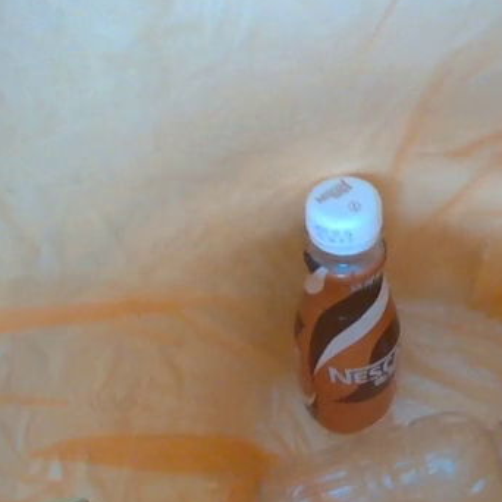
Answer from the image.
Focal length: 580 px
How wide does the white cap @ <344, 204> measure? about 1.2 inches
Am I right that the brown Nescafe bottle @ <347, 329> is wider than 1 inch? yes
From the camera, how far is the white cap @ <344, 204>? about 9.0 inches
